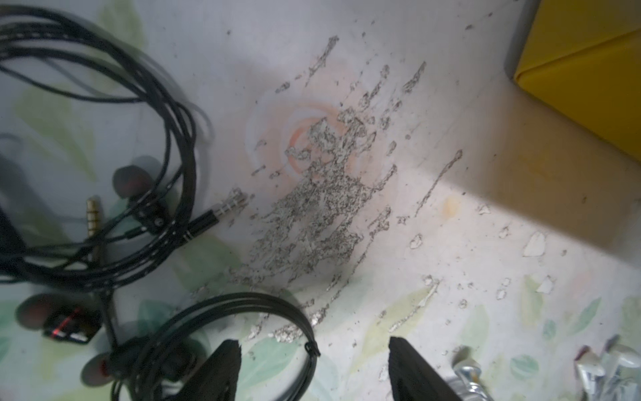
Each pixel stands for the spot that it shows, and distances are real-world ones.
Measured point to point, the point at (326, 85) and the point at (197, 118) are 5.5cm apart.
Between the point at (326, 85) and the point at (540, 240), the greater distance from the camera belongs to the point at (540, 240).
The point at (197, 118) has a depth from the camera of 8.8cm.
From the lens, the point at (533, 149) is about 13.2cm away.
